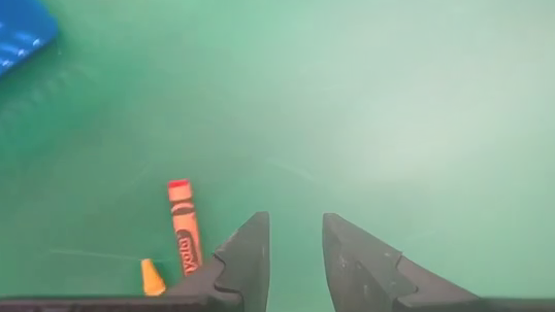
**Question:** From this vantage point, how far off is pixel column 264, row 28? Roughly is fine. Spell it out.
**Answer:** Fourteen centimetres

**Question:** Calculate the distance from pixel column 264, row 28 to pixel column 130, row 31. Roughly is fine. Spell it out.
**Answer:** Six centimetres

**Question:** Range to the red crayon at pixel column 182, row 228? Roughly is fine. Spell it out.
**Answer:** Fourteen centimetres

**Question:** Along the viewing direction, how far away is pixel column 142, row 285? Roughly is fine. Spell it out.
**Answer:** Fourteen centimetres

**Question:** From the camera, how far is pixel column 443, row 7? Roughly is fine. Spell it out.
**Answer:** Fifteen centimetres

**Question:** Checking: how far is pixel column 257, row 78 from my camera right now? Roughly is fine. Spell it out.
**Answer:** Fourteen centimetres

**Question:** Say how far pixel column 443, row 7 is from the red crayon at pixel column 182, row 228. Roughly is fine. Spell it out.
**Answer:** Fifteen centimetres

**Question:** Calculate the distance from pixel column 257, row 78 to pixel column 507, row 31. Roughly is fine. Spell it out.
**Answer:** Eleven centimetres

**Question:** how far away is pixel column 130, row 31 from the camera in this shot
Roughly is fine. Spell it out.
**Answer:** Fourteen centimetres

